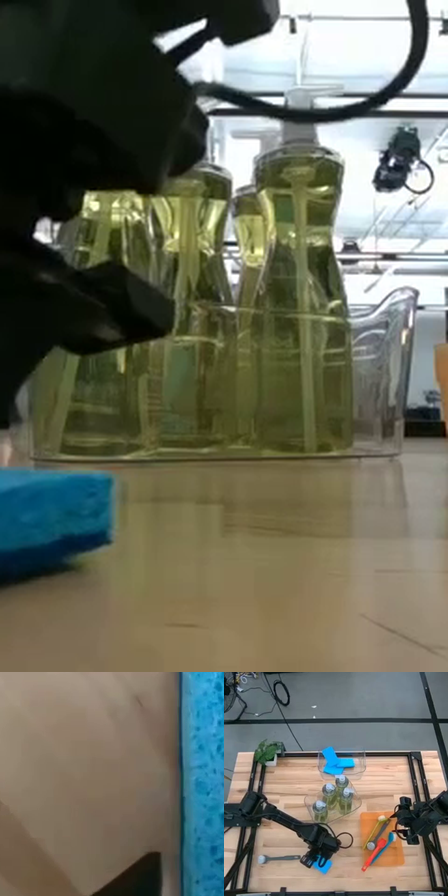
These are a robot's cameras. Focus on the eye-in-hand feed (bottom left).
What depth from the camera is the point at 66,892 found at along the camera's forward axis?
0.108m

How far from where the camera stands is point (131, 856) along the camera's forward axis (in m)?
0.108

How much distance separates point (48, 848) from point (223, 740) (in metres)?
0.062

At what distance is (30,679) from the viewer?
0.102m

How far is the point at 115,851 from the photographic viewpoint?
107 mm

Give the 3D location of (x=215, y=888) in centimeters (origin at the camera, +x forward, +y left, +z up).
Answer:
(9.8, -3.2, -3.3)

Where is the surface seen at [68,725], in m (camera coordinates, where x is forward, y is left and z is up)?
(0.103, 0.012, 0.017)

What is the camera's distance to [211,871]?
9.7 centimetres

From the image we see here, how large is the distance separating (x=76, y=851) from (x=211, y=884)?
43mm

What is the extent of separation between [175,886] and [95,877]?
0.088 feet

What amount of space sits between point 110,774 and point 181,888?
0.146 ft

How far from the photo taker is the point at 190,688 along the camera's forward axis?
92 mm

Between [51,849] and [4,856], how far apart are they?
0.013 meters

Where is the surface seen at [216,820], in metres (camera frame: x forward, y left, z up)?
(0.095, -0.031, -0.011)

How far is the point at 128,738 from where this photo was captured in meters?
0.104

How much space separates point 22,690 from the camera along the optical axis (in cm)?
10.2

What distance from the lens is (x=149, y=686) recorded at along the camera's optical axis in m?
0.103
